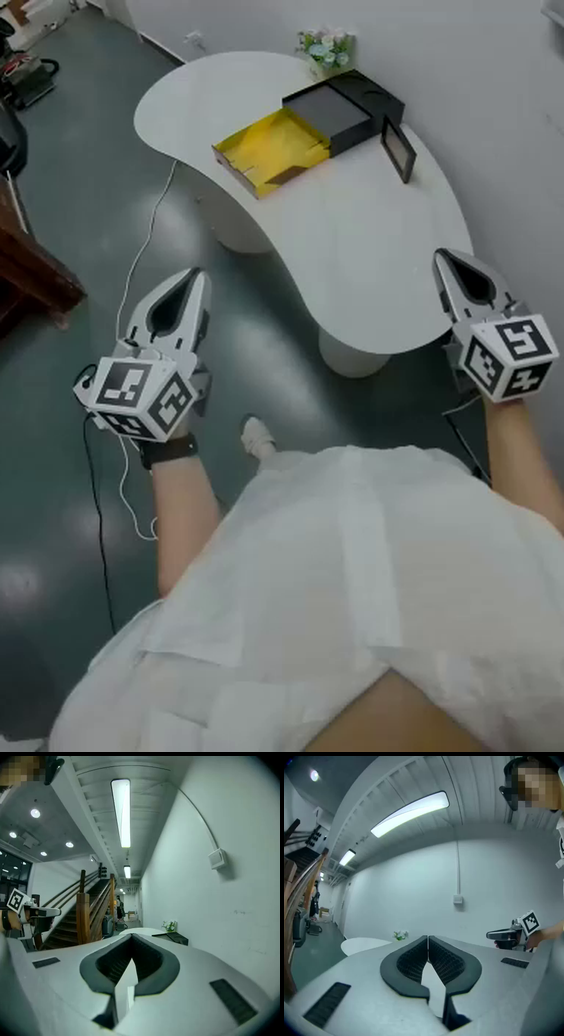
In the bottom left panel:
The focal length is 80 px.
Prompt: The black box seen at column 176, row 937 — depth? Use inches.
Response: Around 25.6 in

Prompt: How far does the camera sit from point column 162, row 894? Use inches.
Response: Around 50.5 in

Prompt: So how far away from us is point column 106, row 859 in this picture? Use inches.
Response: Around 83.8 in

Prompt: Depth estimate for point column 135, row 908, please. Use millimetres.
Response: Around 4344 mm

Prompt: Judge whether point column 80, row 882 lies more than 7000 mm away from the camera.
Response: No

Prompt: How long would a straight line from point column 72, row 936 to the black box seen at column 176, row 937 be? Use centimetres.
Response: Around 231.7 cm

